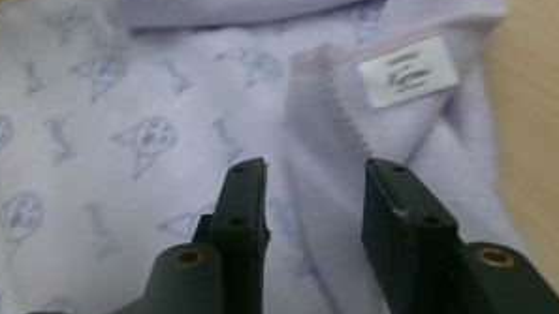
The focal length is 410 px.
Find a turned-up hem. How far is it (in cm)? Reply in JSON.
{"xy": [315, 190], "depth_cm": 13.1}
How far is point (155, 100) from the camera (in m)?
0.179
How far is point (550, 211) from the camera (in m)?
0.139
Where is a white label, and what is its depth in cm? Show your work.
Position in the image: (407, 72)
Edge pixels: (363, 88), (450, 57)
Apparent size = √((450 − 363)² + (88 − 57)²) = 92 px
Real size ≈ 3.0 cm
Distance = focal length × real size ÷ apparent size = 410 × 3.0 ÷ 92 = 13.4 cm
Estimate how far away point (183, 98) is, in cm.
17.6
